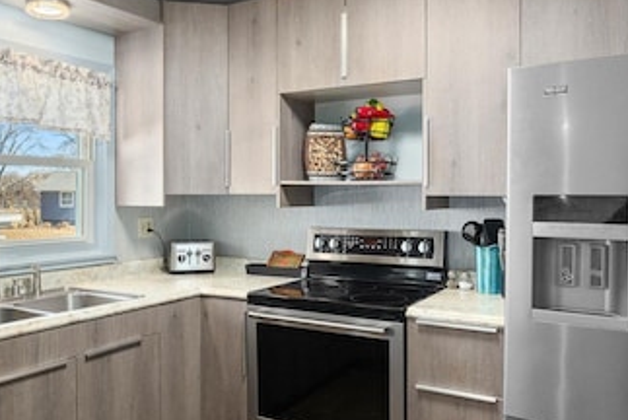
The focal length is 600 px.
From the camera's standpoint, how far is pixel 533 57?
95.7 inches

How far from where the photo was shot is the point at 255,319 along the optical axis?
264 cm

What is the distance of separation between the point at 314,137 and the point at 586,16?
1283 mm

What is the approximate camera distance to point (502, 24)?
2487mm

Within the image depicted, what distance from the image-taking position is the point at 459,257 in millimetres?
2915

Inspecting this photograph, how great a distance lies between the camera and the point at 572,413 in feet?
6.11

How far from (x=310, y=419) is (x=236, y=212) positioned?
1378 millimetres

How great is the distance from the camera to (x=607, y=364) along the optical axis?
1.81 metres

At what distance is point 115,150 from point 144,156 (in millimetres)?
214

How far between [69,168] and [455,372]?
2067mm

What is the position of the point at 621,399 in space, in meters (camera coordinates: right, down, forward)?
(0.88, 0.55, 1.79)

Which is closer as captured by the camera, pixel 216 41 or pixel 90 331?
pixel 90 331

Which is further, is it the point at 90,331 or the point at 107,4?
the point at 107,4

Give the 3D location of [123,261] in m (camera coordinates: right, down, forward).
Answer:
(-1.05, 0.28, 3.19)

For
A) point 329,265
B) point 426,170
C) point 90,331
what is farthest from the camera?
point 329,265

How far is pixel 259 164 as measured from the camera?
10.0 feet

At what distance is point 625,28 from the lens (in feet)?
7.48

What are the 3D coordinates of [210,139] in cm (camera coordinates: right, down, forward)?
(-55, -37, 312)

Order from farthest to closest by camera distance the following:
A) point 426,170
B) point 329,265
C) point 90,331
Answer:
1. point 329,265
2. point 426,170
3. point 90,331

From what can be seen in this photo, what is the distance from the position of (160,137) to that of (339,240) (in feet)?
3.50

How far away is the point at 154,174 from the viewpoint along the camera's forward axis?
3.04 meters

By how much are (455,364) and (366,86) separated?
51.7 inches
